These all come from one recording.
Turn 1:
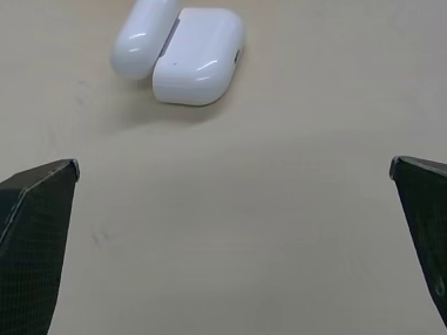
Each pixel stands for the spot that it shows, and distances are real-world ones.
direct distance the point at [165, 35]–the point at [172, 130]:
2 inches.
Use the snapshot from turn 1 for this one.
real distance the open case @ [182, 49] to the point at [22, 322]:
7 inches.
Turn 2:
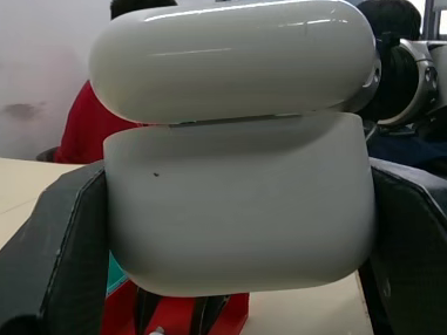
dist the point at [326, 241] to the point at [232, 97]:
1 inch.
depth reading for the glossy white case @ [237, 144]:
3 inches.
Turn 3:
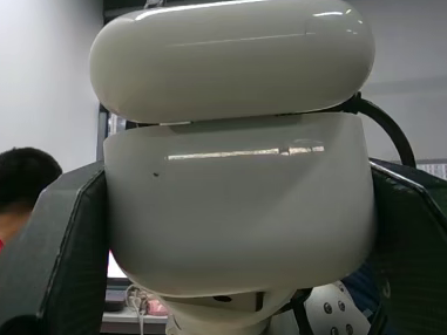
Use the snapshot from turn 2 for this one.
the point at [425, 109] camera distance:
15 inches.
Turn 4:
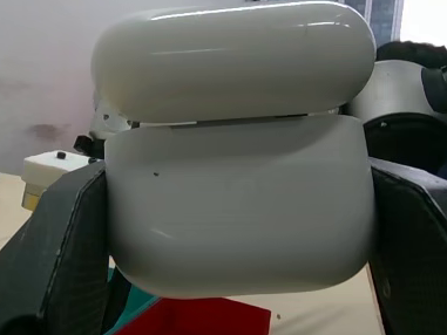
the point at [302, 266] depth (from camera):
3 inches.
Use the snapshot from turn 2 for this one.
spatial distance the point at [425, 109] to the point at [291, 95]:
13 inches.
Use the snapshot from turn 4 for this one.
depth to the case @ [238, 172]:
3 inches.
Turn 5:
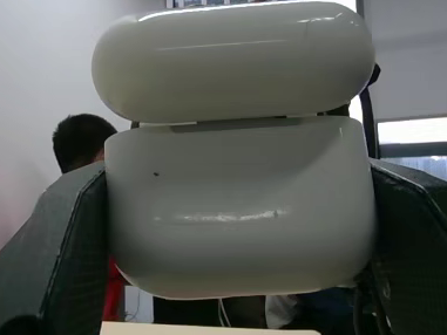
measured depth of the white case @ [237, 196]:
3 inches.
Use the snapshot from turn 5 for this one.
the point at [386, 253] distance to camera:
3 inches.
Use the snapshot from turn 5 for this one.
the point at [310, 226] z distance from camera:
3 inches.
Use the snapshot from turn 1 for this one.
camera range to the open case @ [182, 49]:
8 inches.
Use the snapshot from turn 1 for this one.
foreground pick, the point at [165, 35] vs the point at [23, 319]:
The point at [23, 319].
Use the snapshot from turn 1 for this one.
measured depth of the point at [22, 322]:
3 inches.
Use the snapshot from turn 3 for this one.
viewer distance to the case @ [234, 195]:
3 inches.
